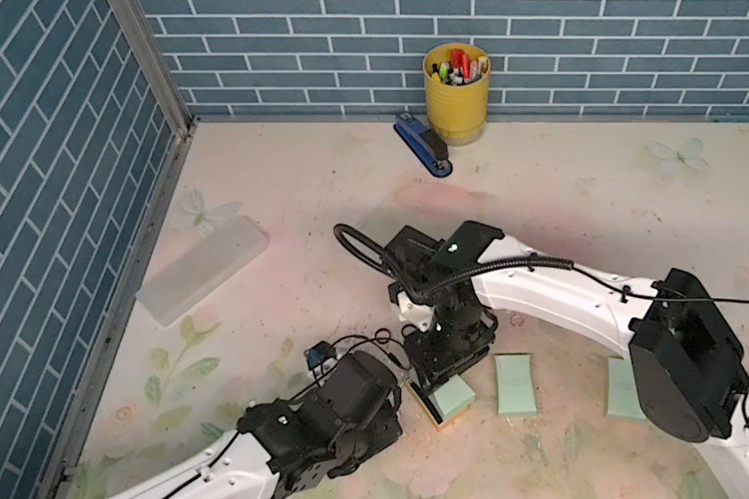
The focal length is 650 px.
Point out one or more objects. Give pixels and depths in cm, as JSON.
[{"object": "middle green lid box", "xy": [515, 376], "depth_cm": 89.2}, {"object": "yellow pen cup", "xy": [457, 75], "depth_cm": 113.7}, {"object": "blue stapler", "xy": [431, 149], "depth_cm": 113.2}]
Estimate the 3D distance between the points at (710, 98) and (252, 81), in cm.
86.4
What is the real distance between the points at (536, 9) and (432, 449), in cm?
69.3
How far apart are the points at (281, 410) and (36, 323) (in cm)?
44.9
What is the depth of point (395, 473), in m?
0.840
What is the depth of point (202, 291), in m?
0.991
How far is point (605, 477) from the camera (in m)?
0.837
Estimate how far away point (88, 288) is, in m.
0.974
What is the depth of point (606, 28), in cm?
111.9
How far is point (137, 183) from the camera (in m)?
1.130
